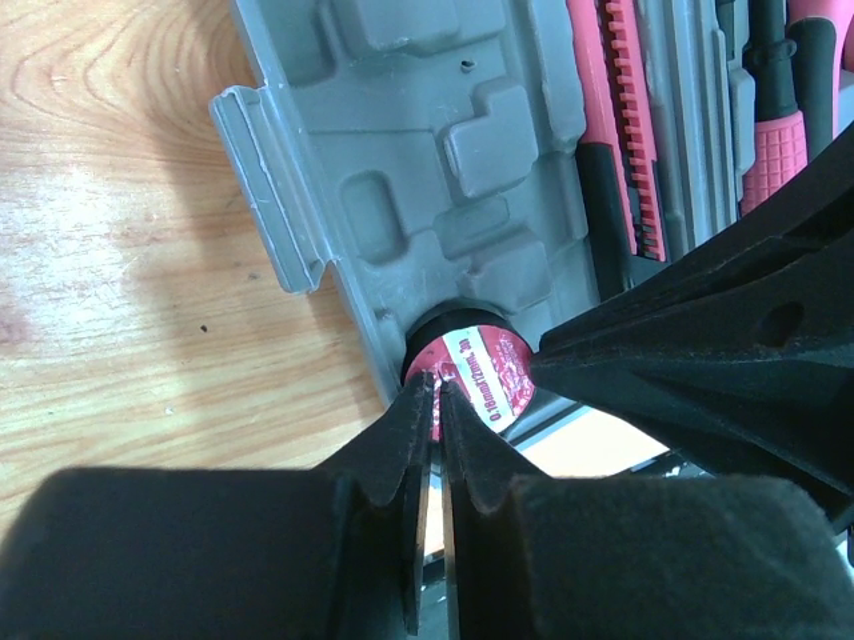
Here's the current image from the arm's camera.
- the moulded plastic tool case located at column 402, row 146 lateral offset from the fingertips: Left: 1 cm.
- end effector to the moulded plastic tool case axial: 5 cm.
